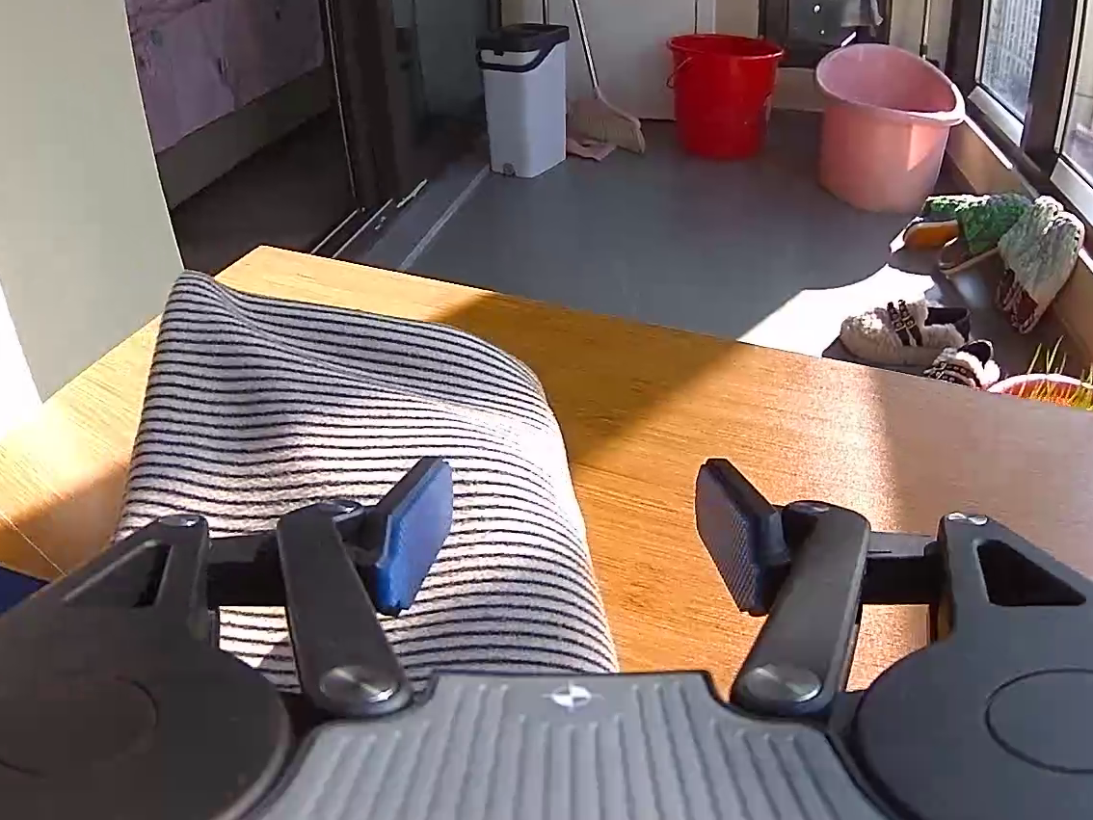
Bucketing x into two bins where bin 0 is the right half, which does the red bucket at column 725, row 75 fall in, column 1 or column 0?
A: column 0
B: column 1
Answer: A
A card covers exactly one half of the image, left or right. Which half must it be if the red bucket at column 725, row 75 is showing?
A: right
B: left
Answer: B
